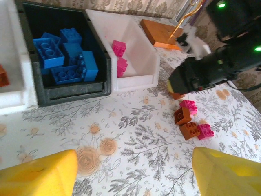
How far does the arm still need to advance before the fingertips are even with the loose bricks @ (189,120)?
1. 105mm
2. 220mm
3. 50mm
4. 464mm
2.

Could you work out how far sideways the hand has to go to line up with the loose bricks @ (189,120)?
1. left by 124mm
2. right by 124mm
2.

